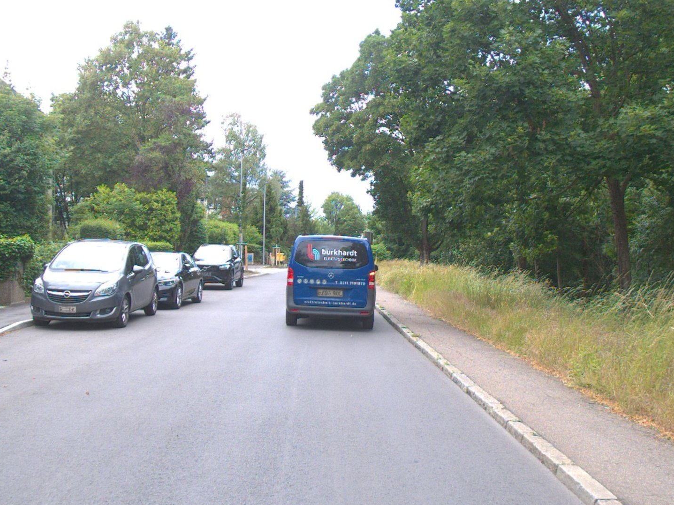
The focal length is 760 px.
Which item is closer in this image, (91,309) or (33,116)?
(91,309)

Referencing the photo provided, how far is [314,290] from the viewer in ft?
48.7

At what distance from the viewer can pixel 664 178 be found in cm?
1653

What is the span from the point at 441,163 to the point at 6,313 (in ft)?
30.6

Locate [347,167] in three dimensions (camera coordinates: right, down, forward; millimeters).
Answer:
(718, -5693, 52964)

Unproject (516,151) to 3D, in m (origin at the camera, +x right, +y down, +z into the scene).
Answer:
(3.52, -1.90, 14.89)

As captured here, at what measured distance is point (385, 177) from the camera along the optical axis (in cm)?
5271

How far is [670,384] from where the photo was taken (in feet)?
24.1

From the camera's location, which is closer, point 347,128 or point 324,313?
point 324,313

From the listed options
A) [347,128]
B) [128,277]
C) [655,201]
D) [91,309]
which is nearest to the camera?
[91,309]

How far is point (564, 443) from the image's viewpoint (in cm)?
598

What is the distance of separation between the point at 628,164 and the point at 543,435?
1060 cm

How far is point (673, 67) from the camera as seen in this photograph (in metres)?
15.6

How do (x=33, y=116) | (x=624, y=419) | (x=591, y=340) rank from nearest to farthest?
1. (x=624, y=419)
2. (x=591, y=340)
3. (x=33, y=116)

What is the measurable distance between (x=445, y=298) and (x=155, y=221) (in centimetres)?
2689

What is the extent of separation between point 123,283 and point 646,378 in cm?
997

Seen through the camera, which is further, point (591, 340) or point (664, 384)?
point (591, 340)

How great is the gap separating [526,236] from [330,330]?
7.97 metres

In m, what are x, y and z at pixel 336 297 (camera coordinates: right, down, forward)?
(-0.02, 0.85, 14.83)

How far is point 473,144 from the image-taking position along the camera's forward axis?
17535 millimetres

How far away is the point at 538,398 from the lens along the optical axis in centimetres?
801

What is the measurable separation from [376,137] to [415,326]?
36.7 meters

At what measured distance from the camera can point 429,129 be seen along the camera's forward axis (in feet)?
53.1
